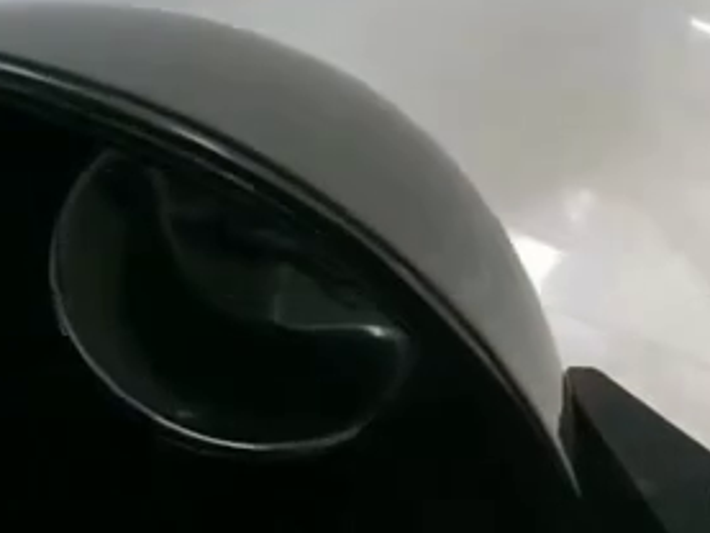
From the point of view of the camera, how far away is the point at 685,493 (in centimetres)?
6.9

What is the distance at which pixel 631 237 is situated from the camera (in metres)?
0.308

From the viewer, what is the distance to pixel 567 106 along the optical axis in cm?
30.4

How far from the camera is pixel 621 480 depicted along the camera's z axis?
74 millimetres

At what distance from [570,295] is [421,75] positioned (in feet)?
0.337

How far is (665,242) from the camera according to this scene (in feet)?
1.000

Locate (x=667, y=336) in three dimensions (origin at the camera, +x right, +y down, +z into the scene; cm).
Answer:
(12.2, 2.8, 31.2)

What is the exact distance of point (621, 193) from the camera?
1.002 ft

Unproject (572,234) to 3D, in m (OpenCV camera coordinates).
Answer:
(0.084, -0.012, 0.314)

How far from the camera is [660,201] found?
0.991 ft

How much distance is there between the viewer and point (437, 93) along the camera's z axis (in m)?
0.316

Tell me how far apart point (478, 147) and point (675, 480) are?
0.254m

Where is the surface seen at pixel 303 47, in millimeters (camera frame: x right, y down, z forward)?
(-19, -84, 326)

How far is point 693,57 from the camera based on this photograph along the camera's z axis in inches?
11.33

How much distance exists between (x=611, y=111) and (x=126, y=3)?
0.193 metres
